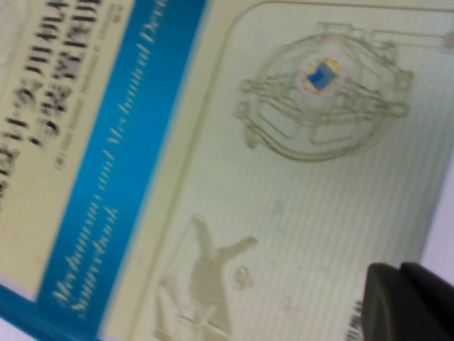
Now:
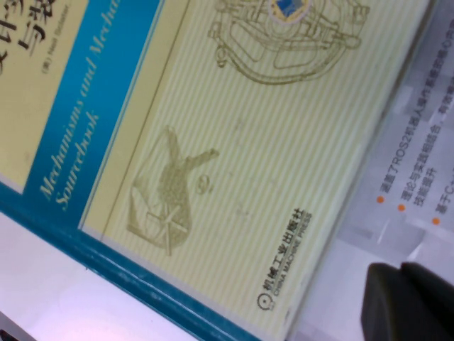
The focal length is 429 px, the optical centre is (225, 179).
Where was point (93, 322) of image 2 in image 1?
out of view
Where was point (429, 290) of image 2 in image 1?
on the gripper
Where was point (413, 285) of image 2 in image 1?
on the gripper
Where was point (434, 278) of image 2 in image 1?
on the gripper
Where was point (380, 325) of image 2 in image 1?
on the gripper
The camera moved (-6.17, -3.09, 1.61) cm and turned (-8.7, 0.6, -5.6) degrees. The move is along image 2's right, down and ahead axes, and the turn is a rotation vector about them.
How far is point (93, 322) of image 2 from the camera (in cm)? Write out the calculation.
In image 1: out of view, so can't triangulate
Depth ≈ 31.7 cm
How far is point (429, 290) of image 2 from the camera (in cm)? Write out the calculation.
In image 1: it moves with the camera, so can't triangulate
Depth ≈ 9.8 cm
